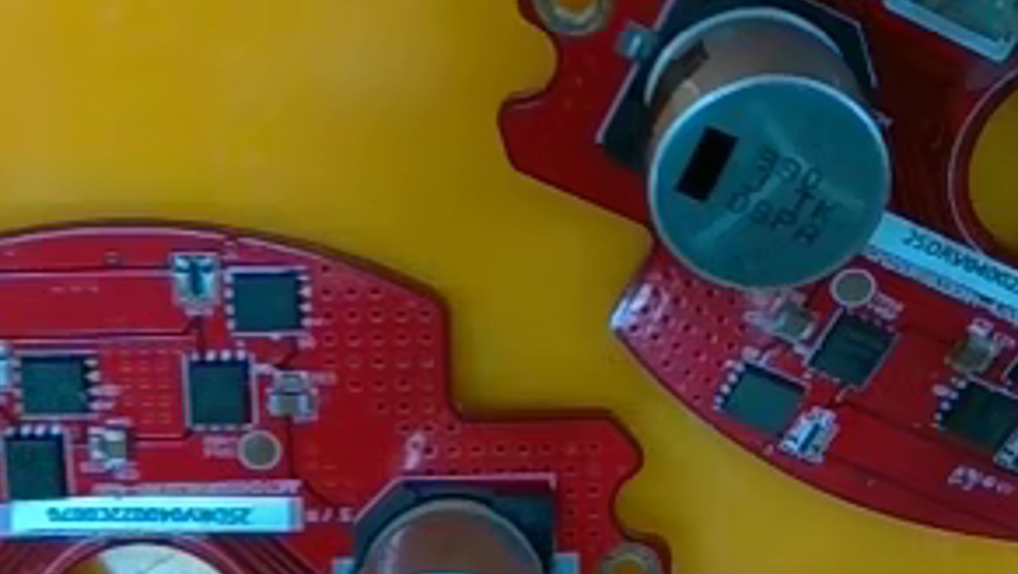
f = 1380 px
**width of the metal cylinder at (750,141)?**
16 millimetres.

